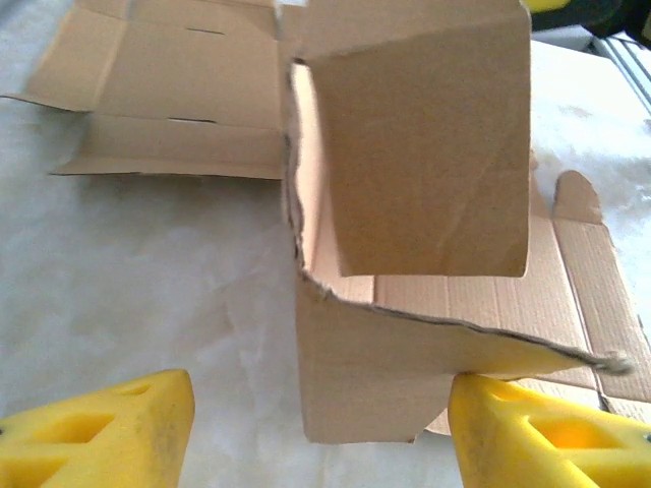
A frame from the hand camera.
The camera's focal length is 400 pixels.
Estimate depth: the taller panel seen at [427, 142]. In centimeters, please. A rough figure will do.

9 centimeters, roughly.

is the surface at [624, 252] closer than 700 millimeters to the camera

Yes

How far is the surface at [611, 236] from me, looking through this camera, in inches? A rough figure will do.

About 14 inches from the camera.

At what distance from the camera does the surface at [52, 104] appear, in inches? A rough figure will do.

12 inches.

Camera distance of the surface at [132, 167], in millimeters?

Roughly 287 millimeters.

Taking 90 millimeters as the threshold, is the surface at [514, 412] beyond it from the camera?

No

